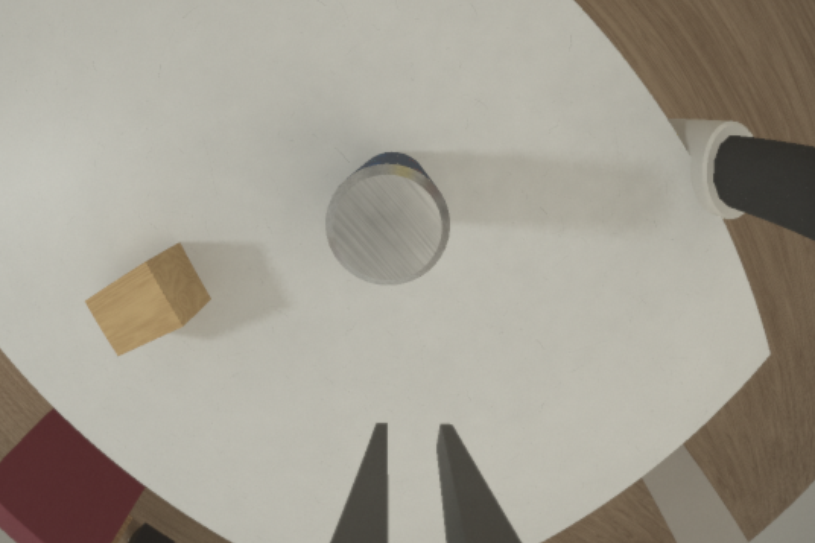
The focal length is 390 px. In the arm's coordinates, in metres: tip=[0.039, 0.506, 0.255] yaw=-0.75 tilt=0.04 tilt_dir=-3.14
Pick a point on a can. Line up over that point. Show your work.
Can: pixel (388, 221)
Going straight down, the gripper lands at: (404, 233)
Offset right in the image: about -0.011 m
Offset up in the image: about 0.038 m
Image right, in the arm's axes = (cos(yaw), sin(yaw)) = (cos(-0.75), sin(-0.75)) = (0.732, -0.682)
Image up, in the arm's axes = (-sin(yaw), cos(yaw)) = (0.682, 0.732)
Move = offset right * image right + offset up * image up = -0.011 * (0.732, -0.682) + 0.038 * (0.682, 0.732) = (0.018, 0.035) m
New position = tip + move = (0.039, 0.506) + (0.018, 0.035) = (0.057, 0.541) m
Length of the move = sqrt(0.018^2 + 0.035^2) = 0.039 m
Lined up to begin with (within 0.02 m)? 0.039 >= 0.02, so no
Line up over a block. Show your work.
Block: pixel (149, 300)
Going straight down, the gripper lands at: (404, 233)
Offset right in the image: about -0.193 m
Offset up in the image: about -0.046 m
Image right, in the arm's axes = (cos(yaw), sin(yaw)) = (cos(-0.75), sin(-0.75)) = (0.732, -0.682)
Image up, in the arm's axes = (-sin(yaw), cos(yaw)) = (0.682, 0.732)
Move = offset right * image right + offset up * image up = -0.193 * (0.732, -0.682) + (-0.046) * (0.682, 0.732) = (-0.173, 0.098) m
New position = tip + move = (0.039, 0.506) + (-0.173, 0.098) = (-0.134, 0.604) m
Length of the move = sqrt((-0.173)^2 + 0.098^2) = 0.199 m
Lined up to begin with (within 0.02 m)? 0.199 >= 0.02, so no
